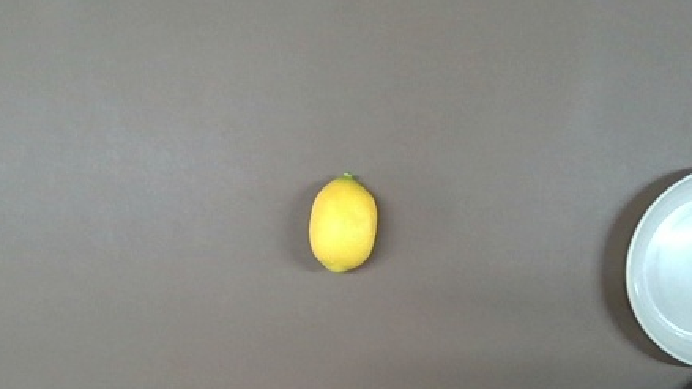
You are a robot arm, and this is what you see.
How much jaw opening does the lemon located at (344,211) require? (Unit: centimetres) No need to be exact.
The lemon located at (344,211): about 6 centimetres.
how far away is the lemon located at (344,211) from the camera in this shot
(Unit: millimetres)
Looks like 552 millimetres.
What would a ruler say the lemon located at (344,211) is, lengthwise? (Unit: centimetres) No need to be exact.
It's about 9 centimetres long.
